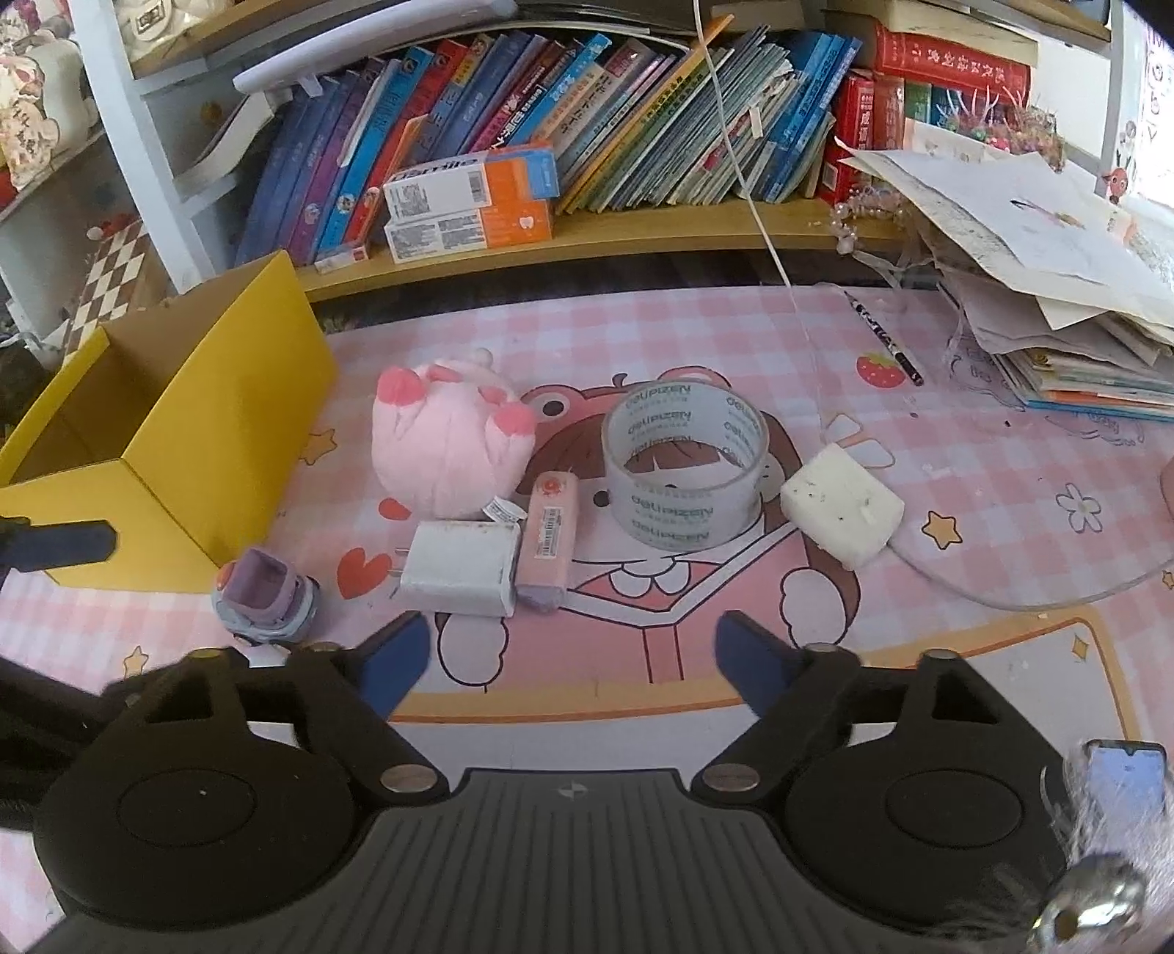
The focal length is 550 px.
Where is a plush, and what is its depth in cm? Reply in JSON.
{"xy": [446, 441], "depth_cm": 25.3}
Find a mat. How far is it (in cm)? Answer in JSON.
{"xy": [990, 469], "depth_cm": 27.0}
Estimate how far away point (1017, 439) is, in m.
0.28
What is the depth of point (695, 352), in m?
0.37
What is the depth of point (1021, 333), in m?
0.26
